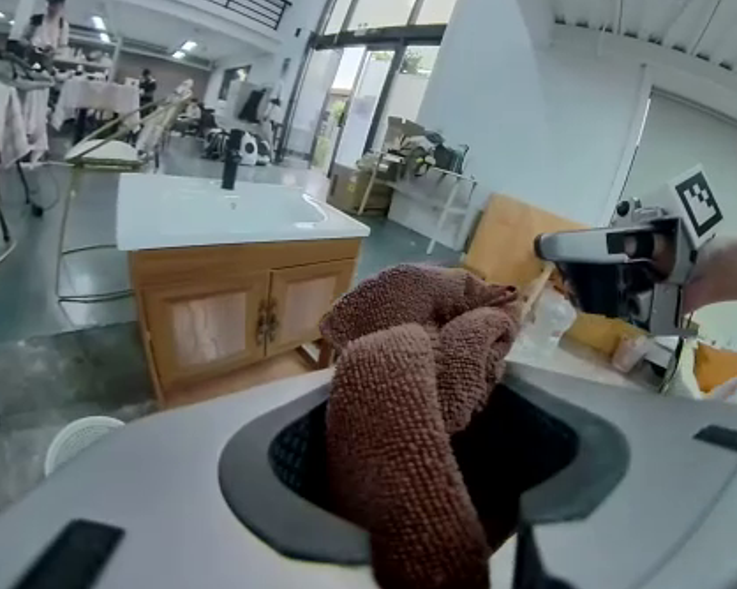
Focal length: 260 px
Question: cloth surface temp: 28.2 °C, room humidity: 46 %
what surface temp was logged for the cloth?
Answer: The cloth's surface temperature was logged as 28.2 °C.

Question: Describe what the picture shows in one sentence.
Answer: A brown textured cloth is bunched up in front of the camera in a large indoor workspace, with a white-topped wooden vanity and a handheld device bearing a black-and-white square marker behind it.

Question: Give me the range from the camera to the bunched brown terry cloth located at (411,424).
Answer: 0.07 m

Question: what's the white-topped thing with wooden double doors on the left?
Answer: It's a bathroom vanity cabinet with a sink.

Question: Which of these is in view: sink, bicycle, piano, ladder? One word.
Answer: Sink

Question: I want to know how far point (256,32) is from the camera.
Answer: 3.92 m

